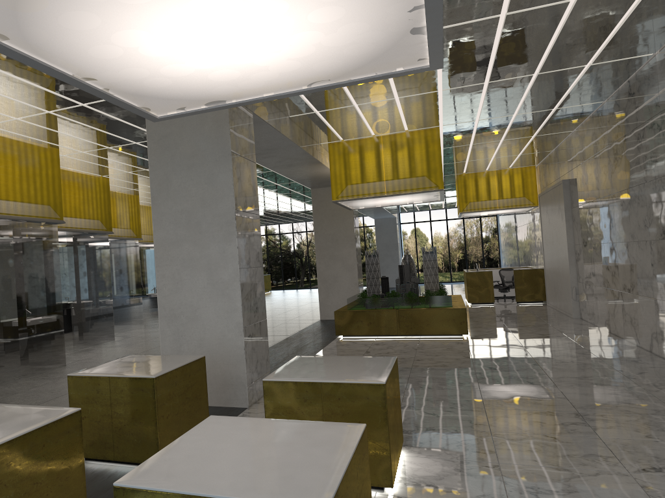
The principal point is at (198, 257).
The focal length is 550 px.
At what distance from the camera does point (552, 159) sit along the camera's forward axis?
67.1ft

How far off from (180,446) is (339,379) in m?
2.49

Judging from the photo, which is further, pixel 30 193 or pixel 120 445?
pixel 30 193

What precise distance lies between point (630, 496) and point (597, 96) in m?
11.4

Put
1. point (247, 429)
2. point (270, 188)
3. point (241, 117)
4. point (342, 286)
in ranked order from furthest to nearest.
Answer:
point (270, 188) → point (342, 286) → point (241, 117) → point (247, 429)

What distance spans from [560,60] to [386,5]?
8.86m

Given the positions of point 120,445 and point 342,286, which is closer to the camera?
point 120,445

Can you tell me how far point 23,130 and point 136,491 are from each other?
11.3 metres

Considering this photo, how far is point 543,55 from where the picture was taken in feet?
33.2

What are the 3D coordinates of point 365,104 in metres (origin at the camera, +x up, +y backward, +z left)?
(3.49, -12.58, -3.83)

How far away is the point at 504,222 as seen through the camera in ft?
125

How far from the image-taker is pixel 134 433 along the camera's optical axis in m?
6.72

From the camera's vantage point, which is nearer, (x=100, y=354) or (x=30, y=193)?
(x=30, y=193)

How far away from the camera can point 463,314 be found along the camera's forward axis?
50.6 feet

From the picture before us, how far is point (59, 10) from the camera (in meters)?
3.61

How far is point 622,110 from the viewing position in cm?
1252

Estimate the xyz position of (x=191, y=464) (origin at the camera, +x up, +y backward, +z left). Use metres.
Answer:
(-1.33, -3.56, 0.04)

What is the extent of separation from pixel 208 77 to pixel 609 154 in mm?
13305

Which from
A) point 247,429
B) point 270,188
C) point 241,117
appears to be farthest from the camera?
point 270,188

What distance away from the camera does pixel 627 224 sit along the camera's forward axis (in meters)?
12.8

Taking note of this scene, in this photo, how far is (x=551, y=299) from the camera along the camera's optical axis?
71.7 ft

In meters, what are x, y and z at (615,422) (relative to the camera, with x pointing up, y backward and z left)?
(-2.21, -7.41, -5.57)

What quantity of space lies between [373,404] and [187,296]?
4.72 metres
